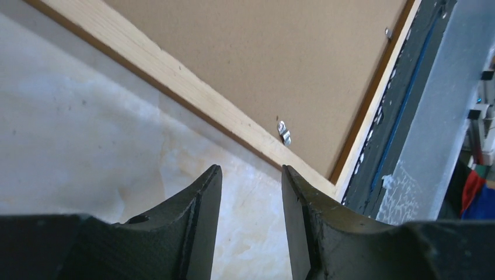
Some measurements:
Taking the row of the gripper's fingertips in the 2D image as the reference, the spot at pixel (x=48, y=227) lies below it.
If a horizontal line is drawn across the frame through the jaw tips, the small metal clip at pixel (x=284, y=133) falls above it.
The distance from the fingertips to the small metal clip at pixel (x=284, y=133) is 0.066 metres.
